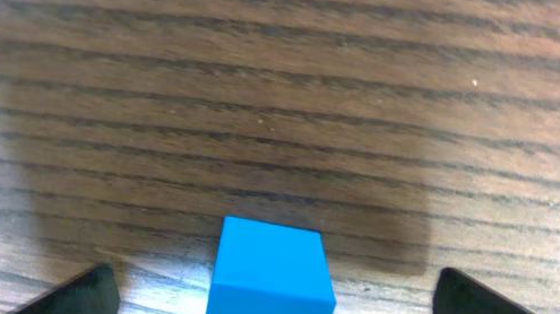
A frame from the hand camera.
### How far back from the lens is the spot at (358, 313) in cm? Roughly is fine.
11 cm

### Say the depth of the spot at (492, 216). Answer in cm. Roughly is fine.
10 cm

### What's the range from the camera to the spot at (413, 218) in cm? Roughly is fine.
10 cm

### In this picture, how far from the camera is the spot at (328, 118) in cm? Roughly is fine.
9 cm

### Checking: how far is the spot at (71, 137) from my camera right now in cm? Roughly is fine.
9 cm

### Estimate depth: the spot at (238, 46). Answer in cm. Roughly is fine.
9 cm

